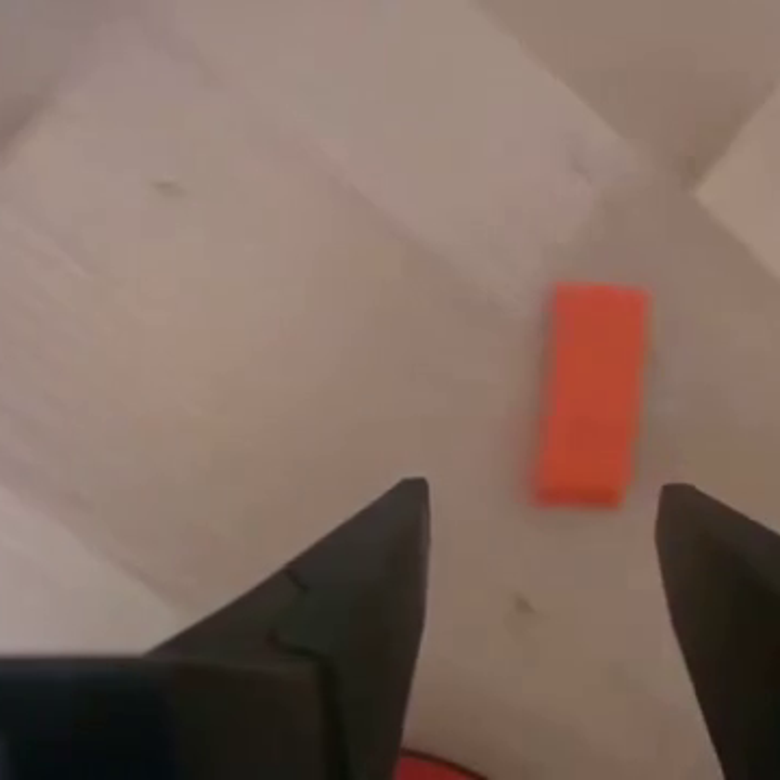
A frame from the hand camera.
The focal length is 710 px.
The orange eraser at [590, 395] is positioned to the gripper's right.
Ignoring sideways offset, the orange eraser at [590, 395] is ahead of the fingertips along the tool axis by 4.9 cm.
